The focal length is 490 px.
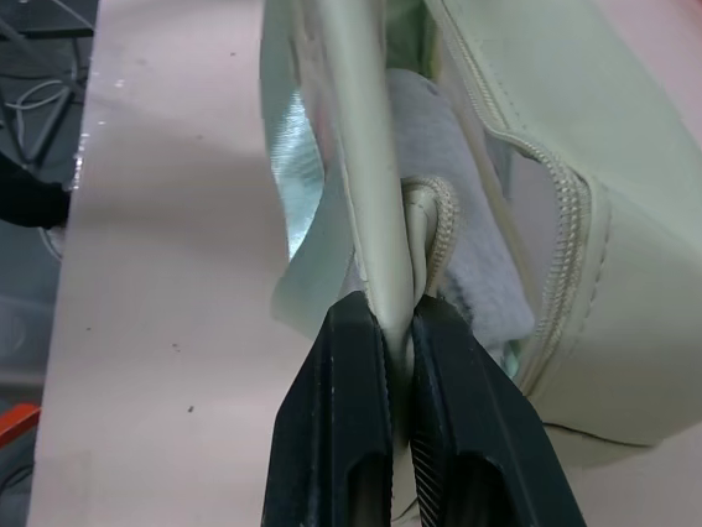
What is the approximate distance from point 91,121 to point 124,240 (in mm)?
111

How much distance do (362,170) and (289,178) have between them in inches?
5.20

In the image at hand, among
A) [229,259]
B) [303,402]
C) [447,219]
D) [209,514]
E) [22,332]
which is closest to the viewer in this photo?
[303,402]

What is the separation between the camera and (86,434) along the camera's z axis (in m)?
0.21

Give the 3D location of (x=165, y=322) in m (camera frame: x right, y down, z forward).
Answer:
(-0.093, 0.030, 0.243)

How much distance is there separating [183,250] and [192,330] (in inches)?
1.96

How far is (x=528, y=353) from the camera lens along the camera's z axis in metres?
0.09

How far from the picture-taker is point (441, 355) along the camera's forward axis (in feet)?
0.23

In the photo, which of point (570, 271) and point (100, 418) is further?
point (100, 418)

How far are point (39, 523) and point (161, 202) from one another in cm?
16.9

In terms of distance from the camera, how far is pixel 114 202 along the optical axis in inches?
11.22

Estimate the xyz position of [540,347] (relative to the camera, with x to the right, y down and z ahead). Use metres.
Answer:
(0.034, 0.015, 0.089)

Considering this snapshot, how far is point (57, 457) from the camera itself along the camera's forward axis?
0.21 meters

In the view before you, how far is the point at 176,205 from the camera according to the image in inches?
11.13

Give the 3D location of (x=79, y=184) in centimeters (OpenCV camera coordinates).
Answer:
(-16.7, -4.8, 29.3)

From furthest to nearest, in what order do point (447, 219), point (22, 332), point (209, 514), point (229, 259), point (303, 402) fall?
1. point (22, 332)
2. point (229, 259)
3. point (209, 514)
4. point (447, 219)
5. point (303, 402)

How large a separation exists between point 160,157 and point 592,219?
0.918 feet

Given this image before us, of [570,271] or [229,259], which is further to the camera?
[229,259]

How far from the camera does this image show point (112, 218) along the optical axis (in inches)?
10.96

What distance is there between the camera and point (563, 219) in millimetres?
83

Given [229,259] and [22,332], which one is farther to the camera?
[22,332]

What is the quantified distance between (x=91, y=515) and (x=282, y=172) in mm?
164

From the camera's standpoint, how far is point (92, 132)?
0.32m
